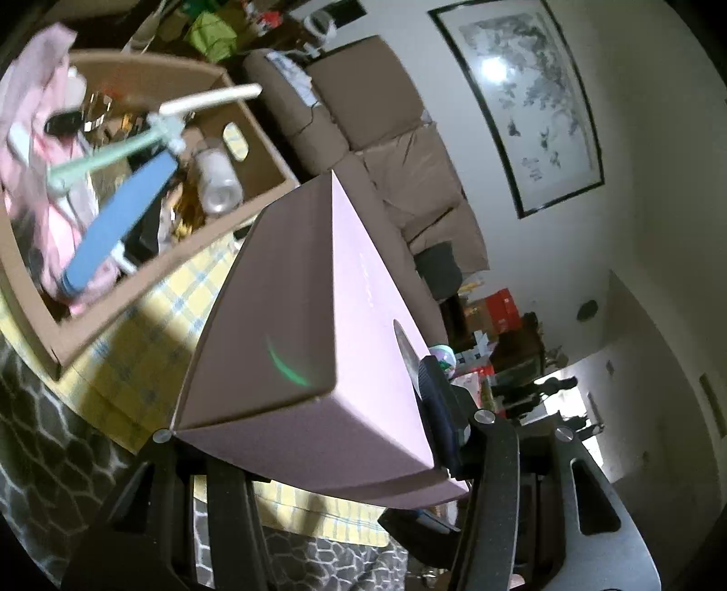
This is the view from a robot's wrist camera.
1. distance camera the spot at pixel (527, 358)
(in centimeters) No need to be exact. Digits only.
233
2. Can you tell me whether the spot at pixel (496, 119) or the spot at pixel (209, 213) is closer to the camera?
spot at pixel (209, 213)
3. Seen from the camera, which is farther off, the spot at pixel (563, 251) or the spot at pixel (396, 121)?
spot at pixel (563, 251)
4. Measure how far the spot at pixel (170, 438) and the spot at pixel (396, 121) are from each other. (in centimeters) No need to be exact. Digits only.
168
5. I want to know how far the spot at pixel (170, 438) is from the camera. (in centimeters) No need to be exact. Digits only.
6
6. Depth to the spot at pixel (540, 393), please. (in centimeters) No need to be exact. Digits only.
269
